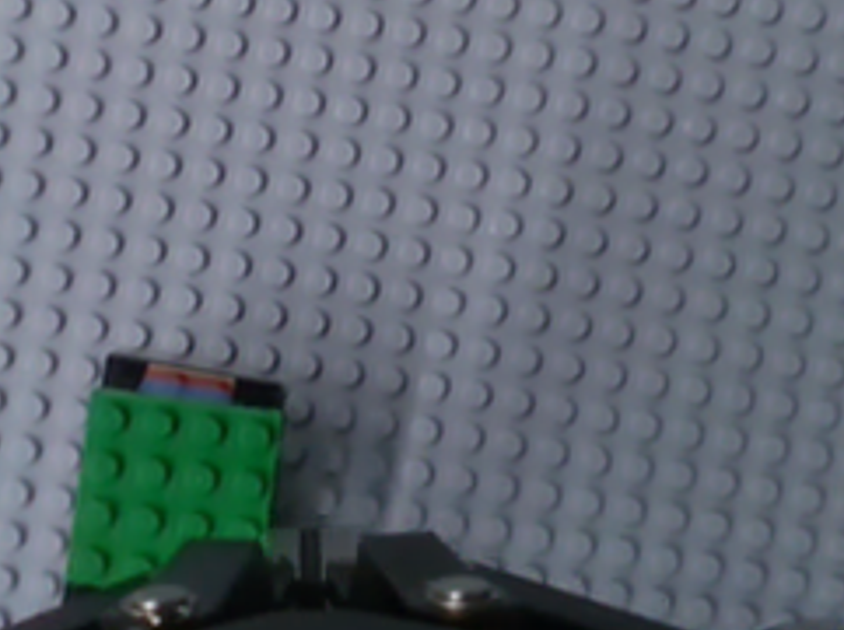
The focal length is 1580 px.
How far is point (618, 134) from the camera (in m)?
0.290
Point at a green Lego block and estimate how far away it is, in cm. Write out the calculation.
Position in the image: (176, 463)
Edges: (77, 487), (268, 511)
Size in the image = sqrt((268 - 77)^2 + (511 - 487)^2) = 193 px
Physical size: about 3.2 cm
Distance = focal length * physical size / size in the image = 1580 * 3.2 / 193 = 26.2 cm
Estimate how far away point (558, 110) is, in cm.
28.9
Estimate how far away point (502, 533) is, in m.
0.290
